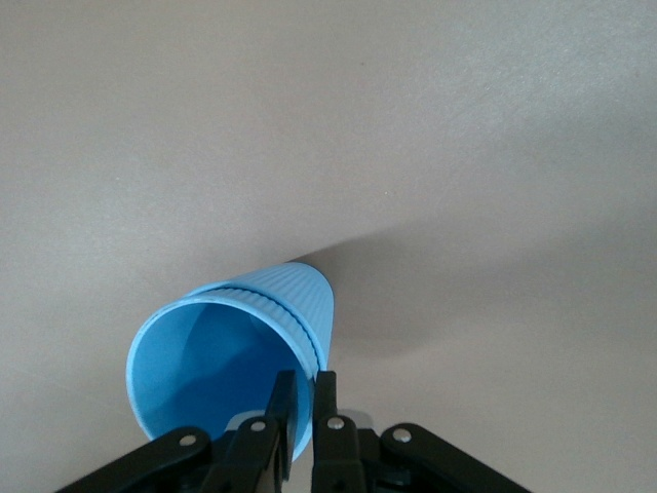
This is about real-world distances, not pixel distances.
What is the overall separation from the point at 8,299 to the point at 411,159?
0.325m

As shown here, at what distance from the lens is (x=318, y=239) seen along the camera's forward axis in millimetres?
269

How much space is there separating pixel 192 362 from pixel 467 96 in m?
0.217

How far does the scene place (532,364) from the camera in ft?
0.873

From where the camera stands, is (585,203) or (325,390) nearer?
(325,390)

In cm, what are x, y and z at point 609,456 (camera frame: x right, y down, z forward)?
(19.1, 14.3, 27.1)

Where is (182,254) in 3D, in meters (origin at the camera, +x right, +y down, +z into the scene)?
(-0.106, 0.004, 0.284)

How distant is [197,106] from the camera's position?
0.859 ft

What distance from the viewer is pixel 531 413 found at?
0.272 meters

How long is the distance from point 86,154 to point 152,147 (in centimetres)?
5.1

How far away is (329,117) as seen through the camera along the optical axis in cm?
25.3

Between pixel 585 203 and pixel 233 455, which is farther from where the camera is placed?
pixel 585 203

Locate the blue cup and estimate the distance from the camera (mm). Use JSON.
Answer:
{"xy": [231, 349], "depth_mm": 225}

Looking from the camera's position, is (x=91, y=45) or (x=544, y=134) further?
(x=91, y=45)

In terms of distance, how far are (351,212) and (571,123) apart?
14.2 centimetres

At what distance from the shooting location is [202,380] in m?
0.195

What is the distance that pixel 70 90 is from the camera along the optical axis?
271 millimetres

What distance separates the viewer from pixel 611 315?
0.831ft
